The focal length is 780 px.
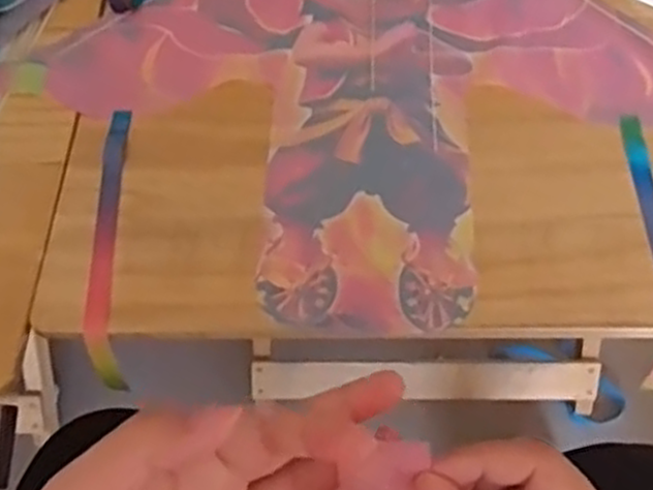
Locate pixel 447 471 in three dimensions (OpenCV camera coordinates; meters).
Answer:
(0.049, 0.091, 0.314)

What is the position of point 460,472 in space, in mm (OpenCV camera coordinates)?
(54, 91, 313)

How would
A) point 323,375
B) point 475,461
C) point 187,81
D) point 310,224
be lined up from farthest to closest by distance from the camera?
point 323,375
point 187,81
point 310,224
point 475,461

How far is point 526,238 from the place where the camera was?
70.1 cm

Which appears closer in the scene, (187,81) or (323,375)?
(187,81)

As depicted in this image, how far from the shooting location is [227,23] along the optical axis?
0.846m

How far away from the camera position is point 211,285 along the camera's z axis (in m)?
0.692

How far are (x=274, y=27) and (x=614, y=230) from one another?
16.34 inches

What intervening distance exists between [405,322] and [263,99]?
0.282 metres

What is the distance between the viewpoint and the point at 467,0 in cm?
85.5

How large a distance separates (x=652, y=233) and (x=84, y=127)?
555 millimetres

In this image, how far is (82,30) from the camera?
0.846m

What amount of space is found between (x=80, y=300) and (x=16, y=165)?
16.2cm

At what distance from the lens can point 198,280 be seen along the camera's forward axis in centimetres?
69.6

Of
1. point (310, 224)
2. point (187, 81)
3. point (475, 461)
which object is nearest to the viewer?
point (475, 461)

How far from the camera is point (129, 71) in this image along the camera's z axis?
0.815 metres

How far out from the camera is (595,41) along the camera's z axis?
31.99 inches

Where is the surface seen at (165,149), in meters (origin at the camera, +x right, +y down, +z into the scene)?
(-0.157, -0.094, 0.761)

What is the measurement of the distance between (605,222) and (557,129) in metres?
0.113

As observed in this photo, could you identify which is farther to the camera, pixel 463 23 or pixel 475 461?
pixel 463 23

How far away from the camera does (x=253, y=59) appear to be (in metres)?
0.820

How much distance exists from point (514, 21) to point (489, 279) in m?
0.322
